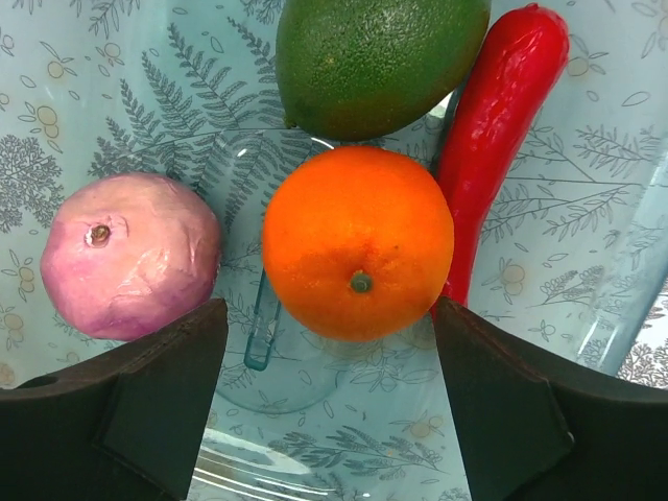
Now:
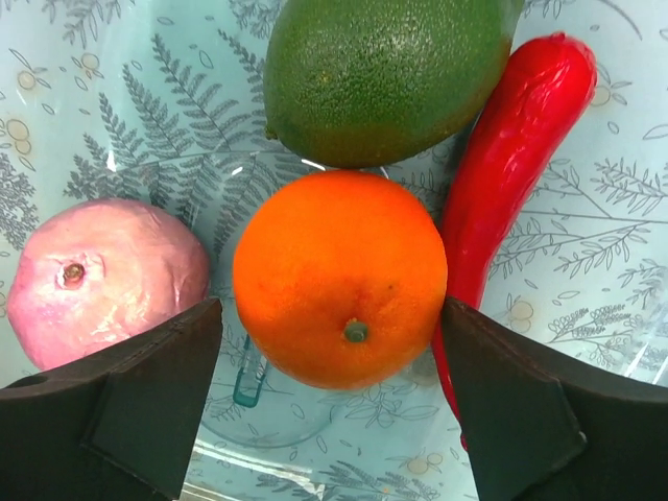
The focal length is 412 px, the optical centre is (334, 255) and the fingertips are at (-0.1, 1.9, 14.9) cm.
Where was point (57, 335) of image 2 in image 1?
[86, 288]
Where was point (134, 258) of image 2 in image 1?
[153, 220]
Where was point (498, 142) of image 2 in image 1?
[482, 107]
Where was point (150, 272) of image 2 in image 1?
[168, 233]
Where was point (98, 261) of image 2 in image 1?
[122, 223]
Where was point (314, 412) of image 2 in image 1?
[321, 378]
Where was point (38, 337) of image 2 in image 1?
[69, 291]
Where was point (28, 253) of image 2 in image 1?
[59, 218]
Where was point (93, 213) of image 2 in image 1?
[116, 183]
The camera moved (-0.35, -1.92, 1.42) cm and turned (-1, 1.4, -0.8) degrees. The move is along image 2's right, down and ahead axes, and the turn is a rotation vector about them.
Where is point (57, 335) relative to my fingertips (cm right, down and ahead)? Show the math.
Same point in image 1: (86, 288)
Lens distortion: small
With the camera's turn undone = (86, 288) rotated by (1, -1.4, 0.8) degrees = (72, 278)
Shift in y = 278 - 335 = -57 px
Pixels from centre = 278 - 255 = 23 px
Depth = (focal length · move down - pixels from centre · move ahead) / shift = (412 · (-1.92) - 23 · 1.42) / (-57) = (-791.04 - 32.66) / (-57) = -823.7 / (-57) = 14.5 cm
Right of the camera ≈ -9.9 cm
Down from the camera ≈ 2.9 cm
Offset = (right, down, depth) - fingertips = (-9.9, 2.9, 14.5) - (-0.1, 1.9, 14.9) = (-9.8, 1.0, -0.4) cm
If I closed now, would that point be between the fingertips? no
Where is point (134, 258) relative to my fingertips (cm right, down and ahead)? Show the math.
Same point in image 1: (153, 220)
Lens distortion: small
With the camera's turn undone = (153, 220) rotated by (1, -1.4, 0.8) degrees = (141, 210)
Shift in y = 210 - 258 = -48 px
Pixels from centre = 210 - 255 = -45 px
Depth = (focal length · move down - pixels from centre · move ahead) / shift = (412 · (-1.92) - (-45) · 1.42) / (-48) = (-791.04 - (-63.9)) / (-48) = -727.14 / (-48) = 15.1 cm
Right of the camera = (x - centre x) · depth / focal length = (134 - 334) · 15.1 / 412 = -7.3 cm
Down from the camera = (y - centre y) · depth / focal length = (258 - 255) · 15.1 / 412 = 0.1 cm
Offset = (right, down, depth) - fingertips = (-7.3, 0.1, 15.1) - (-0.1, 1.9, 14.9) = (-7.2, -1.8, 0.2) cm
If I closed now, would that point be between the fingertips? no
